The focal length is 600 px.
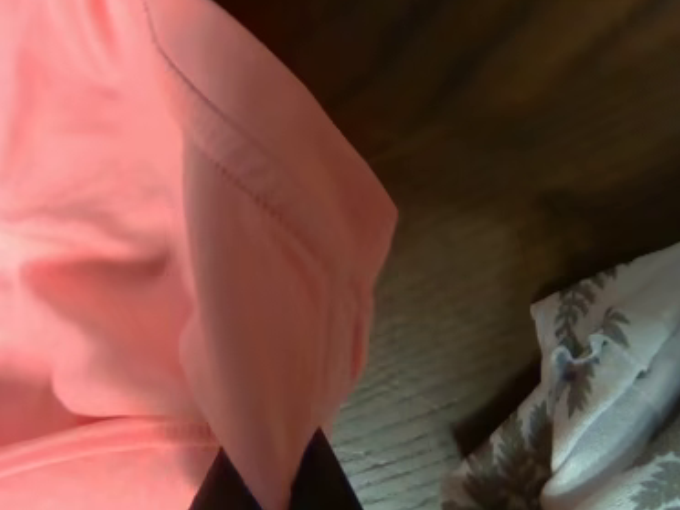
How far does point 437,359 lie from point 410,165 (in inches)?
2.37

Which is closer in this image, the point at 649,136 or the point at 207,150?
the point at 207,150

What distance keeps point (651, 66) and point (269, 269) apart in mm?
124

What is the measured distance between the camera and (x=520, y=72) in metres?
0.18

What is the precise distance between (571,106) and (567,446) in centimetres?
9.5

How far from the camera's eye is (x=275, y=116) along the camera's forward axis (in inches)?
5.33

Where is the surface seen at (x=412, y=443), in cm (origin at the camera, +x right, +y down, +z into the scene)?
(2.2, 5.9, 18.9)

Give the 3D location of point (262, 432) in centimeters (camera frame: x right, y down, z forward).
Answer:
(-1.1, 2.6, 8.5)

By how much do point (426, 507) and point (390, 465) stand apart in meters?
0.02

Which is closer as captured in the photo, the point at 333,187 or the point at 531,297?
the point at 333,187

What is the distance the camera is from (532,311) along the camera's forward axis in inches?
6.93

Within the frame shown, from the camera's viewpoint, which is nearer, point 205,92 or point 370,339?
point 205,92

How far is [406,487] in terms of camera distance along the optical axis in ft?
0.62

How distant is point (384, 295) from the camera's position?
188 mm

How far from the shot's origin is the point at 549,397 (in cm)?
15.4

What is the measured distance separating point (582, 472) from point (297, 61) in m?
0.14

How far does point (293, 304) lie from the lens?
12.8 cm

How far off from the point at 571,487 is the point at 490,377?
5.0 centimetres

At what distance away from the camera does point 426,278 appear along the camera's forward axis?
7.33 inches

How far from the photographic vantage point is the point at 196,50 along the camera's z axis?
0.14 metres

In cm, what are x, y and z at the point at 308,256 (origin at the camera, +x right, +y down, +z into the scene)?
(-0.7, 0.0, 13.2)
